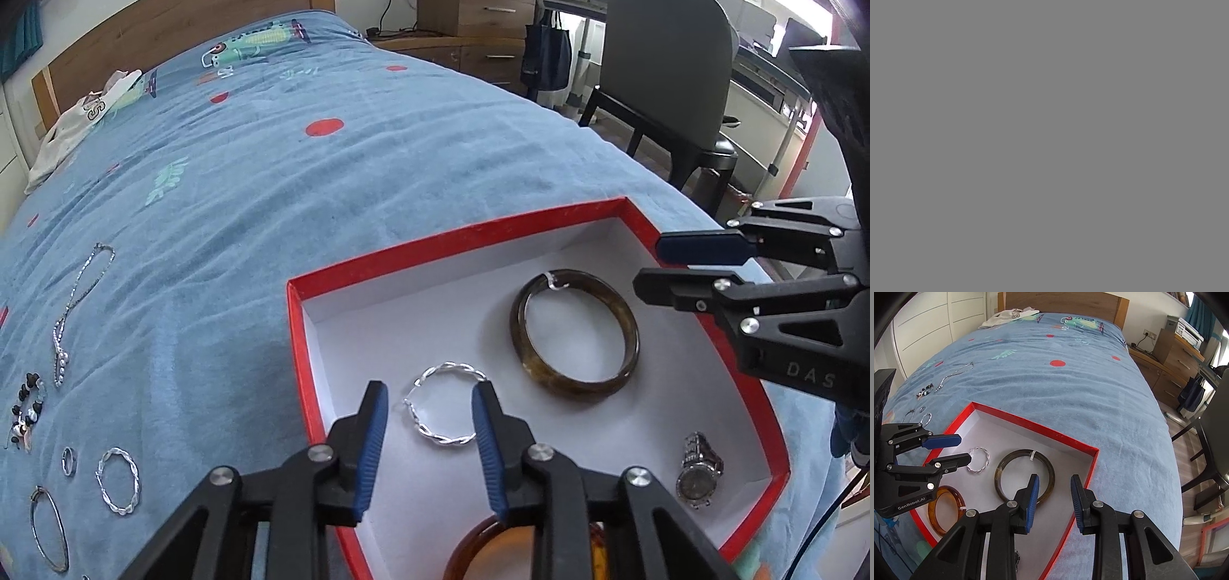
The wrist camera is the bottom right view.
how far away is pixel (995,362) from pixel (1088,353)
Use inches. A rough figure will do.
I'd say 13 inches.
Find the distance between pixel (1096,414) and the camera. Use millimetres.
223 millimetres or so.
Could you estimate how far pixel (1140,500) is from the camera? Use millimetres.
I'd say 147 millimetres.
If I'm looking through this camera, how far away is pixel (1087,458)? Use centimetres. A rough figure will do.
It's about 16 centimetres away.
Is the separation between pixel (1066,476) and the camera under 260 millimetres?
Yes.
